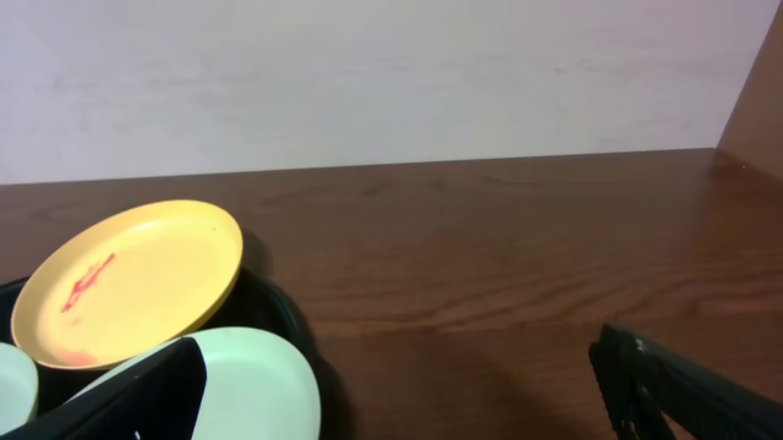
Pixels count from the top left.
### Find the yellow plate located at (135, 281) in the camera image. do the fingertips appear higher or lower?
lower

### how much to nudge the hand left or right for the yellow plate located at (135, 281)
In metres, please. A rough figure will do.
0.23 metres left

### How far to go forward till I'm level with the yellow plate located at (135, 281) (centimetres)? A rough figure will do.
23 centimetres

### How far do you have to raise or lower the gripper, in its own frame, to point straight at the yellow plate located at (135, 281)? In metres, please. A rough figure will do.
0.13 metres down

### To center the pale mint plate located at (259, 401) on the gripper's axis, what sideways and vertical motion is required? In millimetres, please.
83 millimetres left, 142 millimetres down

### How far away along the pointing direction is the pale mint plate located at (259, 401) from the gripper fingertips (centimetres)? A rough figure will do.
11 centimetres

